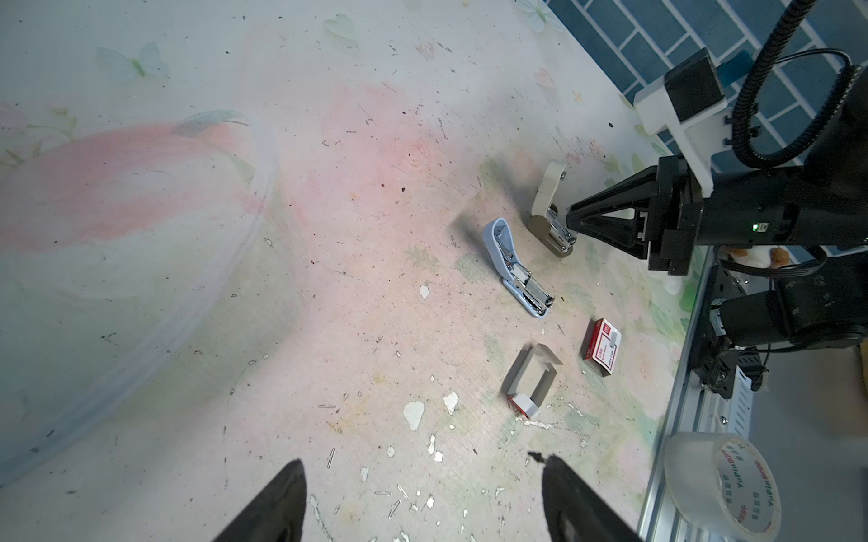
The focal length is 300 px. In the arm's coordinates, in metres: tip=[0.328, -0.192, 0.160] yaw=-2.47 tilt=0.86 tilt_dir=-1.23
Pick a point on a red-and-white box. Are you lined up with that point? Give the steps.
Red-and-white box: pixel (604, 345)
Going straight down, the gripper lands at: (346, 435)
Offset right in the picture ≈ 0.269 m
Offset up in the picture ≈ 0.077 m
Picture right, in the arm's axes = (cos(yaw), sin(yaw)) = (cos(-2.47), sin(-2.47)) = (-0.783, -0.622)
Picture up, in the arm's axes = (-sin(yaw), cos(yaw)) = (0.622, -0.783)
Move = offset right × picture right + offset up × picture up = 0.269 × (-0.783, -0.622) + 0.077 × (0.622, -0.783) = (-0.163, -0.228) m
Goal = tip + move = (0.328, -0.192) + (-0.163, -0.228) = (0.165, -0.420) m
Length of the move = √((-0.163)² + (-0.228)²) = 0.280 m
Lined up (within 0.02 m)? 0.280 ≥ 0.02, so no
